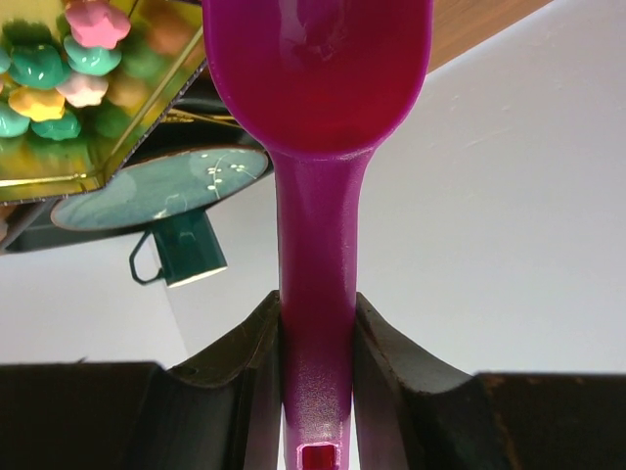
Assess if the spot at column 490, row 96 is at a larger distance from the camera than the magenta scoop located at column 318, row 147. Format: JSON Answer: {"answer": true}
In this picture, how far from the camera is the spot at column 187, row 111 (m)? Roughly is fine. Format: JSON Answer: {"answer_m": 0.28}
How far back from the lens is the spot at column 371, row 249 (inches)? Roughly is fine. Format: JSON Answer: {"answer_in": 19}
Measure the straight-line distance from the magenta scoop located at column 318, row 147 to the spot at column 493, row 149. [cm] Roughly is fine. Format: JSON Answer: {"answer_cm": 36}
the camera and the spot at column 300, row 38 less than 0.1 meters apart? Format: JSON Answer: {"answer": true}
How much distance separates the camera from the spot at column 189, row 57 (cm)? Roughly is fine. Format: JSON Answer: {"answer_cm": 16}
